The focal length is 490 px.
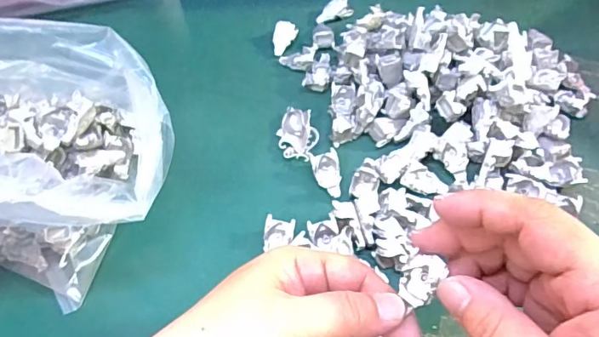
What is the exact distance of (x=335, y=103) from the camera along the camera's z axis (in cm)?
36.7

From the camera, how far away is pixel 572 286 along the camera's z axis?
16.7 cm

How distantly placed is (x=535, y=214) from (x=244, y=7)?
0.34 metres

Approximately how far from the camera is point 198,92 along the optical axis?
38.5 centimetres

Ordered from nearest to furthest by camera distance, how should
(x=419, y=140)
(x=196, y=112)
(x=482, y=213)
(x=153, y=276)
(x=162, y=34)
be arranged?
(x=482, y=213) → (x=153, y=276) → (x=419, y=140) → (x=196, y=112) → (x=162, y=34)

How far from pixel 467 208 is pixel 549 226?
3.0 cm

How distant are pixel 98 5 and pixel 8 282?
262 mm

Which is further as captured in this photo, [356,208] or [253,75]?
[253,75]

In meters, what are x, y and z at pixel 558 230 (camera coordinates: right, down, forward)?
(0.090, 0.021, 0.170)

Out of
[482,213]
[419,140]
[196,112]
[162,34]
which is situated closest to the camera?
[482,213]

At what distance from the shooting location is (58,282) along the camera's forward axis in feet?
0.98

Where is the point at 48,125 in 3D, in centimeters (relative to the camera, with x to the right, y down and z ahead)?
(-14.9, -2.6, 29.0)

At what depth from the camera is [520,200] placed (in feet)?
0.59

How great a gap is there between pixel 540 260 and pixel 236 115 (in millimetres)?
251

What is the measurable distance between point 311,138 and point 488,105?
0.400 feet

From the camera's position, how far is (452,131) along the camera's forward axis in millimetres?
335

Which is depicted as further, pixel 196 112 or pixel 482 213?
pixel 196 112

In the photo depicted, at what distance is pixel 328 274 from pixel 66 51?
7.95 inches

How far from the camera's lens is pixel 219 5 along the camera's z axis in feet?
1.48

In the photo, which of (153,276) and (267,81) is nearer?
(153,276)

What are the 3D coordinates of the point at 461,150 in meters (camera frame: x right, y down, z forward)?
(0.109, -0.012, 0.328)

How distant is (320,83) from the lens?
369 millimetres

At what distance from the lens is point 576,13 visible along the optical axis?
1.342 ft
